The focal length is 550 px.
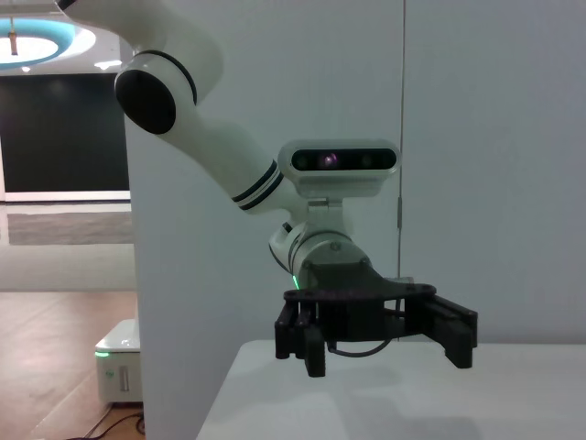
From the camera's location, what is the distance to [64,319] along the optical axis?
304.4 centimetres

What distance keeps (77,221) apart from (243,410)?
425.2 centimetres

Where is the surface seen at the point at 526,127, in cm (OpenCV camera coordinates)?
(29.8, -12.3, 73.3)

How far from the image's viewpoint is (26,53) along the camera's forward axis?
4429mm

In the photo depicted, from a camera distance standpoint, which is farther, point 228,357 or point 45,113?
point 45,113

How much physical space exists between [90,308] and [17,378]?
930 millimetres

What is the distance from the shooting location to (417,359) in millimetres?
695

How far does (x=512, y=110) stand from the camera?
2.393 feet

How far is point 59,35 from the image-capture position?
4.328 meters

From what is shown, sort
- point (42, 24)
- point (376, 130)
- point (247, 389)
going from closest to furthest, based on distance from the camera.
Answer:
point (247, 389) < point (376, 130) < point (42, 24)

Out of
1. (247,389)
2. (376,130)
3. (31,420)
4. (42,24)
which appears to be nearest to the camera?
(247,389)

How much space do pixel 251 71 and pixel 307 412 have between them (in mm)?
432

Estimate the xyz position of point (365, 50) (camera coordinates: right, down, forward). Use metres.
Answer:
(0.086, -0.221, 0.720)

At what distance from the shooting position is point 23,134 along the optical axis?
4761 mm

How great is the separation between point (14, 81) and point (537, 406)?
507.9cm

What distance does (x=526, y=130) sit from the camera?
2.406 ft

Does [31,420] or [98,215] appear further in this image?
[98,215]

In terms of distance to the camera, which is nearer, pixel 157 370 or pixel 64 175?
pixel 157 370

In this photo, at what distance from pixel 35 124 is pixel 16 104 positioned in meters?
0.235

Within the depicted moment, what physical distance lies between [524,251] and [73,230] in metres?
3.998

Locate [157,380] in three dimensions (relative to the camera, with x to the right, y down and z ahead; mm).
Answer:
(-205, 230, 805)

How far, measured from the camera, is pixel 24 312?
312.7 centimetres

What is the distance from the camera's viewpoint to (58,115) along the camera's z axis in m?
4.670
